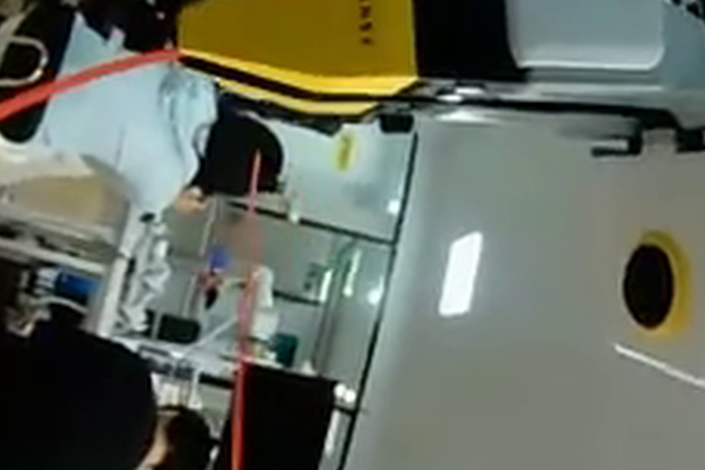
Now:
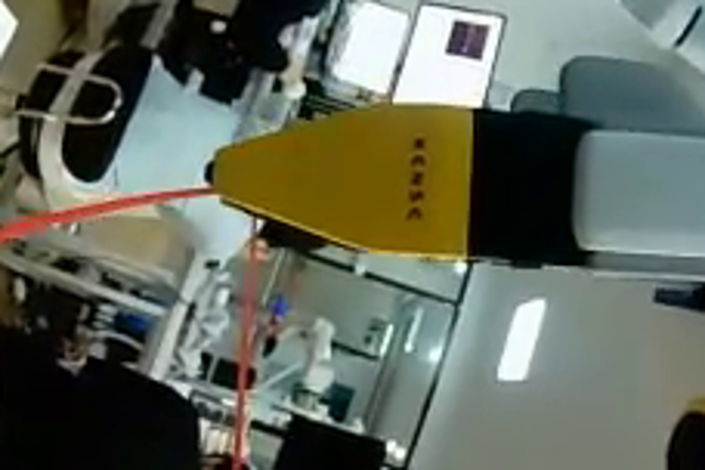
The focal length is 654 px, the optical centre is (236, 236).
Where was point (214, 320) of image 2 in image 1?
[155, 273]
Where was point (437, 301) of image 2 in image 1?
[373, 242]
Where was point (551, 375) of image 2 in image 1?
[493, 304]
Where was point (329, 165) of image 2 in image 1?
[283, 10]
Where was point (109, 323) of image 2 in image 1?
[50, 288]
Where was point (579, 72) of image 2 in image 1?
out of view
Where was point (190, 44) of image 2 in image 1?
[109, 3]
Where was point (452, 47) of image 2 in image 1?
out of view
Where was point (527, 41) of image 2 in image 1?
out of view
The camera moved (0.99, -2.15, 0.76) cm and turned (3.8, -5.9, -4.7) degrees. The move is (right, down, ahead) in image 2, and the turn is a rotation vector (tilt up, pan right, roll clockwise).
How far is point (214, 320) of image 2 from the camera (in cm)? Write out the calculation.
Match in image 1: (155, 273)
Lens distortion: small
Corrected for the turn = (155, 273) rotated by (-3.8, 5.9, 4.7) degrees = (218, 312)
Parallax in y = 312 - 320 = -8 px, too small to triangulate
Depth ≈ 185.8 cm
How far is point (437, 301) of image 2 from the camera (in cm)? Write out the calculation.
Match in image 1: (373, 242)
Lens distortion: too large to triangulate
Depth ≈ 579.9 cm
